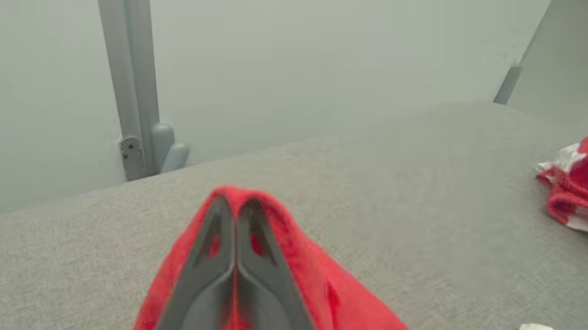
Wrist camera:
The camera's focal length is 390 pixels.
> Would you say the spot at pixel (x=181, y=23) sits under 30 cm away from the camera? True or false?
false
